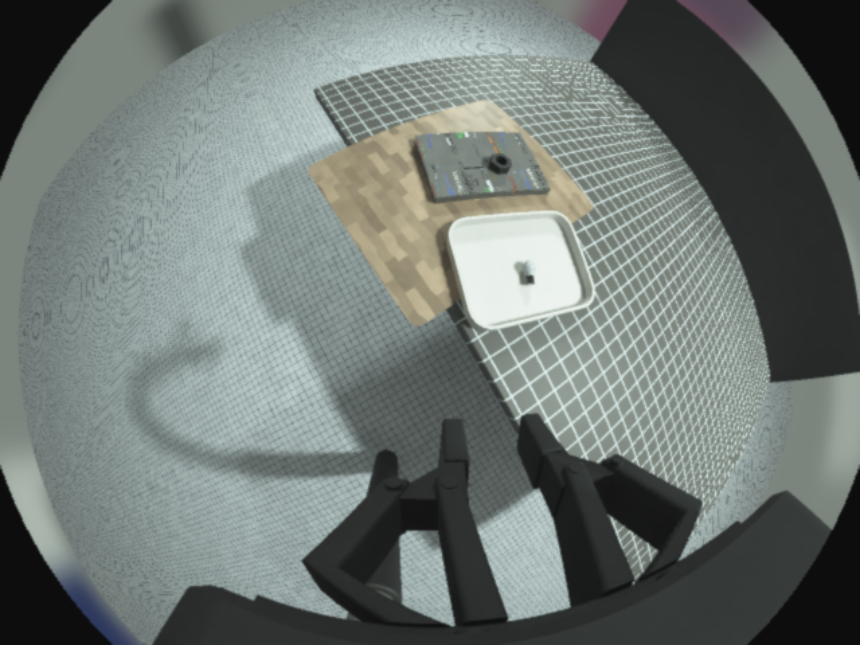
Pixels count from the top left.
**Measure the sideways offset of the nut from the jaws. Report lengths in inches.**
3.3 inches to the right

**How far sideways must you move the gripper to be aligned with the bulb in inches?**
4.3 inches to the right

**What does the arm have to do, in the gripper's frame, to bring its fingertips to the tray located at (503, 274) in inches?**
2.9 inches to the right, 2.2 inches up, 11.6 inches forward

